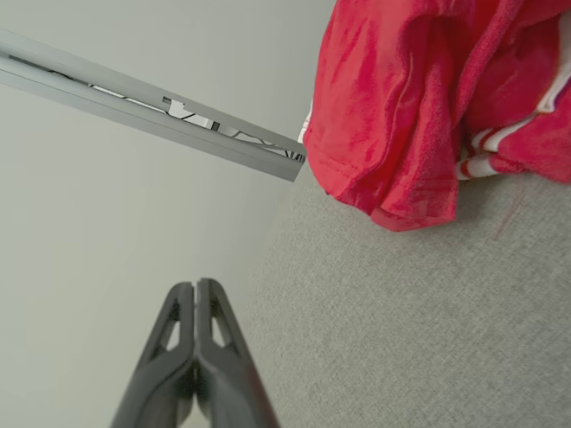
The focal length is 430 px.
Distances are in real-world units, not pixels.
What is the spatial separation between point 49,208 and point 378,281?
63.9 cm

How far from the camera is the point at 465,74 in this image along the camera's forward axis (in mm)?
189

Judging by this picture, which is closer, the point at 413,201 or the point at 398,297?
the point at 413,201

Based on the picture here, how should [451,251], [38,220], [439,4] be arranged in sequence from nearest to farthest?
[439,4]
[451,251]
[38,220]

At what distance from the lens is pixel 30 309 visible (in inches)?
29.24

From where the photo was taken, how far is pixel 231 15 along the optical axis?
0.665 meters

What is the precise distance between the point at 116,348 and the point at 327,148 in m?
0.748

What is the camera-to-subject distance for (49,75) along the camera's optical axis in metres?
0.620

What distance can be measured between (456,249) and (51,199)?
2.216ft

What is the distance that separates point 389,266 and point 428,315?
4.2 cm

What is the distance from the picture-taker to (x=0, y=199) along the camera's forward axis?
2.156 ft

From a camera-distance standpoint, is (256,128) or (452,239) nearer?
(452,239)

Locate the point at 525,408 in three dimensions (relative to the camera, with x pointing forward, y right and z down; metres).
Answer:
(0.162, 0.084, 0.069)

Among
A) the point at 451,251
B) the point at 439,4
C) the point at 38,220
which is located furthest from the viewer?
the point at 38,220

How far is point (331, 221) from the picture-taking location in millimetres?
328

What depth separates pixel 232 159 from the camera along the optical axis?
2.471ft

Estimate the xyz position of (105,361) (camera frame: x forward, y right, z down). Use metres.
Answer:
(0.831, -0.380, 0.316)

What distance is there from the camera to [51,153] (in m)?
0.660

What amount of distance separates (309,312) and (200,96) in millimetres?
500

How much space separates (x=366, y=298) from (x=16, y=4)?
2.104 ft

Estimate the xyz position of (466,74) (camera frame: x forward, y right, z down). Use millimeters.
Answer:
(188, 68, -53)

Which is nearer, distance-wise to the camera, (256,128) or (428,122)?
(428,122)

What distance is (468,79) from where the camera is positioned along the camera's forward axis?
0.188 m
